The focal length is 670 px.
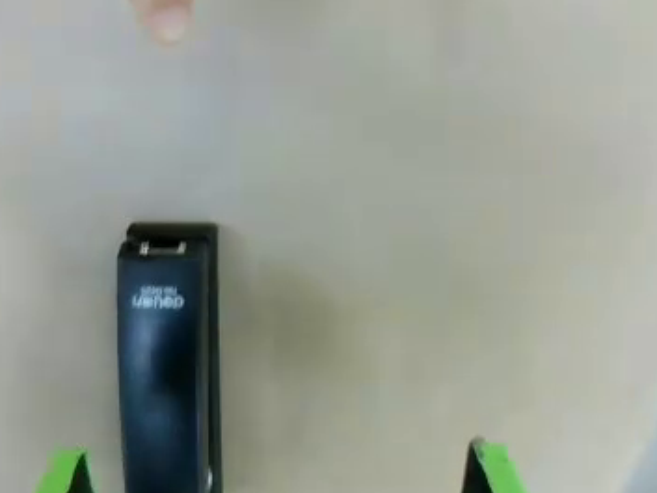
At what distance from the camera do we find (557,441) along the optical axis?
0.279 m

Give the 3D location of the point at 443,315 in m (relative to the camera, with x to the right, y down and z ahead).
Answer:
(0.044, 0.026, 0.257)

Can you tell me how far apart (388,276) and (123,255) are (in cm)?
9.7

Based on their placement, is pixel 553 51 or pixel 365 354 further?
pixel 365 354

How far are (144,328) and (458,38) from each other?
0.145 meters

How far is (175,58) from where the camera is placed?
22.1 centimetres

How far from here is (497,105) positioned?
0.235 meters

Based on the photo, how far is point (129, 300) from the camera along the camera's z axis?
206 mm

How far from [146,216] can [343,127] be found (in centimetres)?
7.7

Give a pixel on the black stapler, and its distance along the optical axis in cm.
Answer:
(168, 393), 20.9 cm

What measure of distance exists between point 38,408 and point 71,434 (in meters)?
0.018

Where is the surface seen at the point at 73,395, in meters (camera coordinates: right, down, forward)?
(-0.102, 0.060, 0.255)

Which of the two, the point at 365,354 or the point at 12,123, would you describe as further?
the point at 365,354

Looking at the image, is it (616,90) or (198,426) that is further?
(616,90)

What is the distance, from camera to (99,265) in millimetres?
240

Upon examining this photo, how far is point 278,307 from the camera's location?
0.250m

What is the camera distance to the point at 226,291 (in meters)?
0.247

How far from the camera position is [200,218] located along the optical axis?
23.8 centimetres
